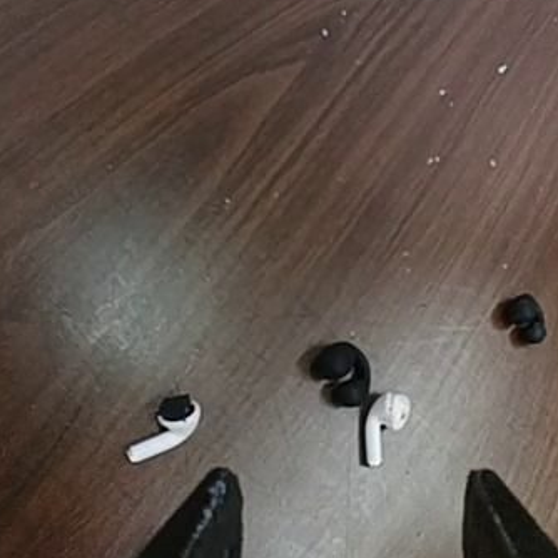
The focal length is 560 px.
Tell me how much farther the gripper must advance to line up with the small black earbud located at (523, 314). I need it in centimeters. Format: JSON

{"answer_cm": 16.0}

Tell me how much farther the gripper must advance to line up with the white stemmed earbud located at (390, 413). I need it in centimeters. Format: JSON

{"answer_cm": 10.2}

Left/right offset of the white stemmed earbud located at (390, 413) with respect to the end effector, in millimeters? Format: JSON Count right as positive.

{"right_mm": 15}

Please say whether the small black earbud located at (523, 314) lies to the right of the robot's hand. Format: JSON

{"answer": true}

